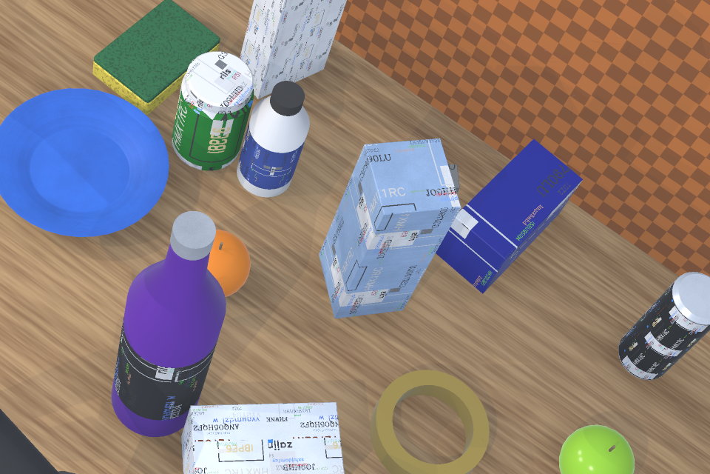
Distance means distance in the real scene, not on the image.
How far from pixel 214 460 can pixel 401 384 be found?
207mm

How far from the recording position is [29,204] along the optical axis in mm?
1217

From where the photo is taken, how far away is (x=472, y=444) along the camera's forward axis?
1185 millimetres

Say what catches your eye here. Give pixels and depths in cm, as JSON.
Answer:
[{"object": "bottle", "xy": [274, 141], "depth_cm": 121.0}, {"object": "jar", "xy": [213, 110], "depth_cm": 120.3}]

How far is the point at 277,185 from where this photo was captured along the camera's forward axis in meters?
1.277

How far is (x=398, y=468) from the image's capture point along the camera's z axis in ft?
3.819

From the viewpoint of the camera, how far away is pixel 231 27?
1.386m

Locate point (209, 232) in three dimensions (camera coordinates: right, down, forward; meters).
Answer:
(-0.101, -0.003, 0.913)

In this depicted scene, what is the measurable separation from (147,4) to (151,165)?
208 mm

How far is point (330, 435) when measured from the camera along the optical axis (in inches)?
43.53

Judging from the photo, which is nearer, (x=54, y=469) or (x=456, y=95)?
(x=54, y=469)

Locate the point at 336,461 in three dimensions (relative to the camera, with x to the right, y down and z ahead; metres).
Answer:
(-0.015, 0.187, 1.095)

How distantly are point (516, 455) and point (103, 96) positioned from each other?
52.4 centimetres

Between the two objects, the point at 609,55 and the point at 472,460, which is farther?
the point at 609,55

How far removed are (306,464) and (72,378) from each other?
22.9cm

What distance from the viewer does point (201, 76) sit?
1206 millimetres

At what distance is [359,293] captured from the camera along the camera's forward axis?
1205 millimetres

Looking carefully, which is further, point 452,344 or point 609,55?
point 609,55
